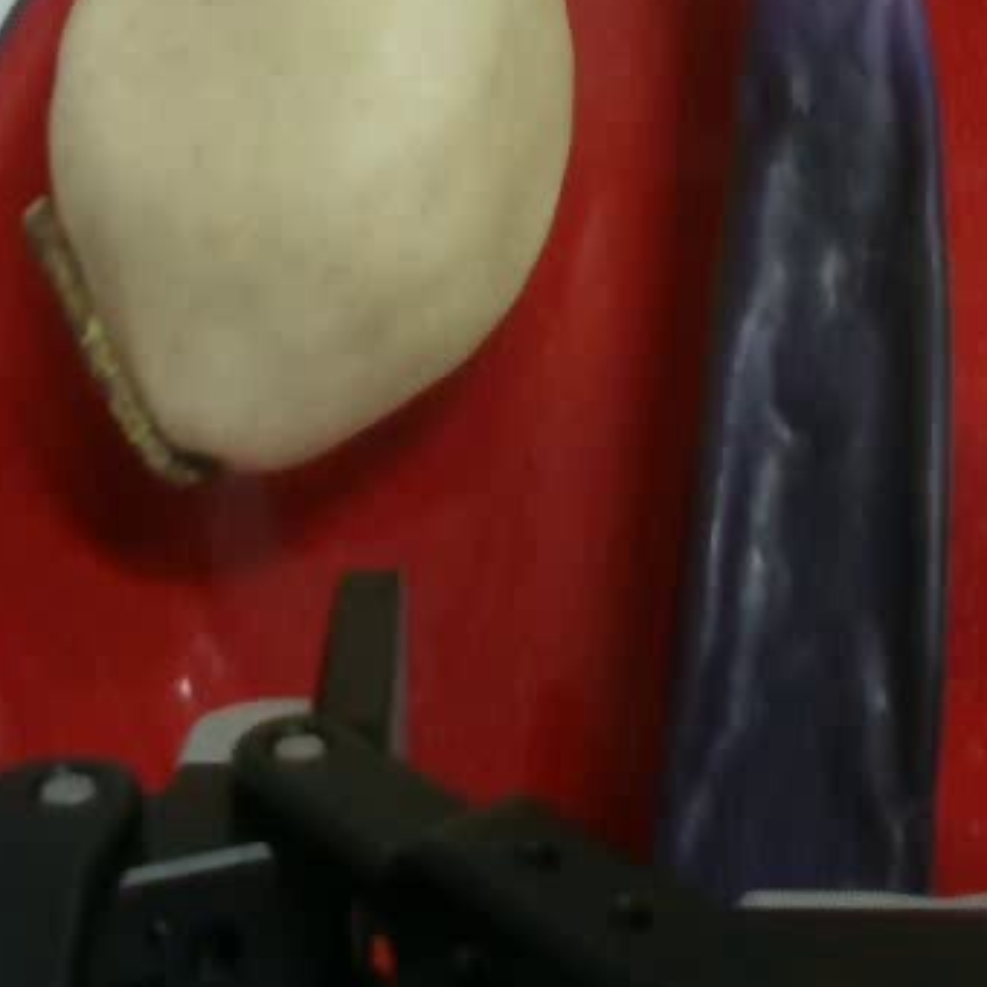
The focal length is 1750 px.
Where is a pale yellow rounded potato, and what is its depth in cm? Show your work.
Position in the image: (300, 152)
Endpoints: (45, 268), (564, 8)
Span in pixels = sqrt((564 - 45)^2 + (268 - 8)^2) = 580 px
Real span ≈ 8.0 cm
Distance = focal length * real span / span in pixels = 1750 * 8.0 / 580 = 24.1 cm
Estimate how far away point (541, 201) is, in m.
0.251
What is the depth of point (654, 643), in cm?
25.8
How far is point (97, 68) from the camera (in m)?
0.232
